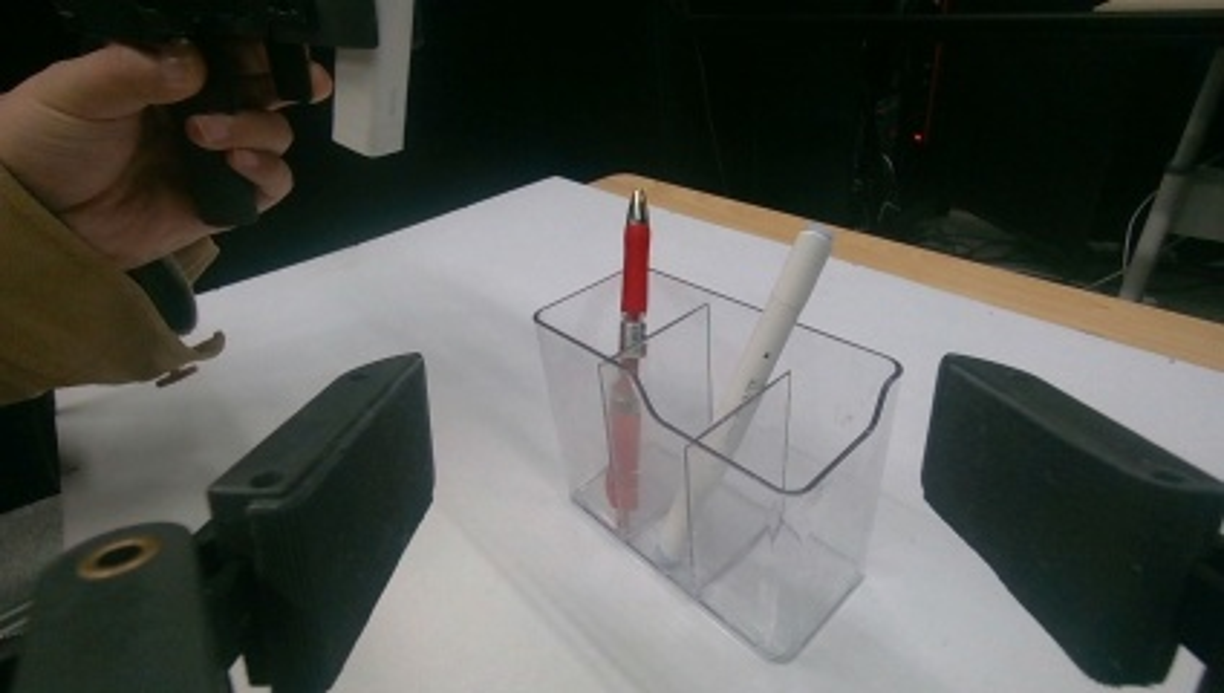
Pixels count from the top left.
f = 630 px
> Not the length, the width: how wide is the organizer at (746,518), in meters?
Something like 0.131 m.
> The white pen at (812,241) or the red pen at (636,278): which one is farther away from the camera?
That's the red pen.
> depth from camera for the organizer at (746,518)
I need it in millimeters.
Looks like 196 mm.
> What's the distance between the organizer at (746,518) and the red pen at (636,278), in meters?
Around 0.115 m, point to point.
